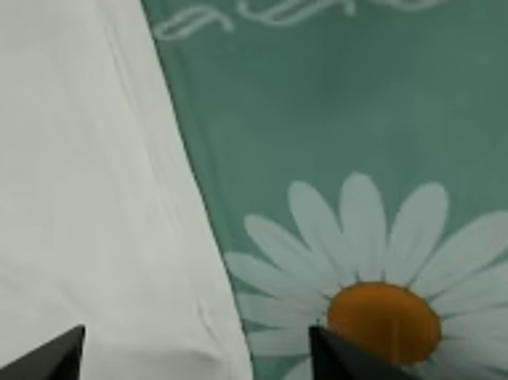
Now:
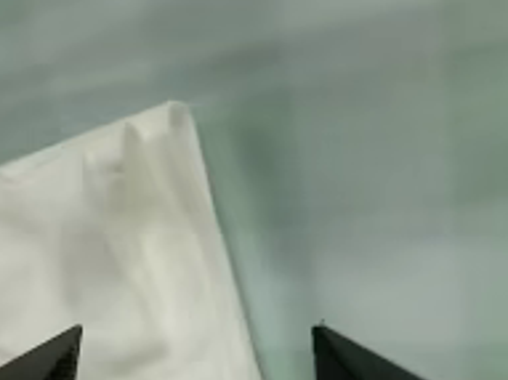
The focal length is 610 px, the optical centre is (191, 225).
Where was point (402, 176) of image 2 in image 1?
out of view
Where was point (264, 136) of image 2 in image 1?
out of view
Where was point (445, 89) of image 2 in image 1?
out of view
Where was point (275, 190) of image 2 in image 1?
out of view
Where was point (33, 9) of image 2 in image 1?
out of view
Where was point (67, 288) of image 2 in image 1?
out of view
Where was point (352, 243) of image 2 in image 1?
out of view
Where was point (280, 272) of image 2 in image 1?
out of view
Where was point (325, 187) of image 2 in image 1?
out of view
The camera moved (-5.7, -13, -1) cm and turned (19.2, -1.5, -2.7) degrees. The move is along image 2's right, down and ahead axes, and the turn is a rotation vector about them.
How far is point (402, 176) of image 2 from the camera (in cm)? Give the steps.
Match in image 1: out of view, so can't triangulate
Depth ≈ 16.1 cm
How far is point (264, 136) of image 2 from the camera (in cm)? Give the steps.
Match in image 1: out of view, so can't triangulate
Depth ≈ 17.3 cm
